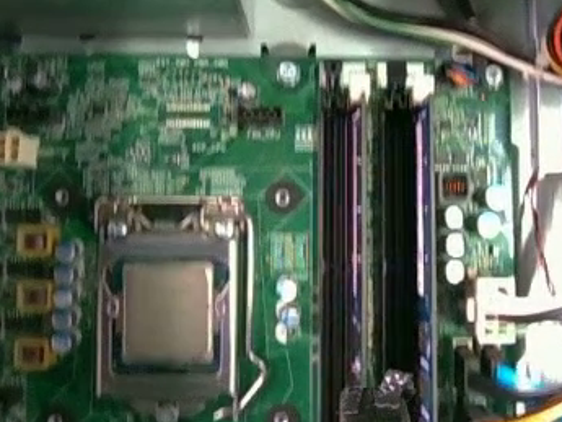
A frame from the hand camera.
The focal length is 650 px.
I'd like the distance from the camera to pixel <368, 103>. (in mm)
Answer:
218 millimeters.
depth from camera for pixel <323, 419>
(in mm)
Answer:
223 millimeters.
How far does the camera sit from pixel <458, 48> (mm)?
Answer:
220 millimeters.
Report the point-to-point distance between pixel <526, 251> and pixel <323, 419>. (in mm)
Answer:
93 millimeters.
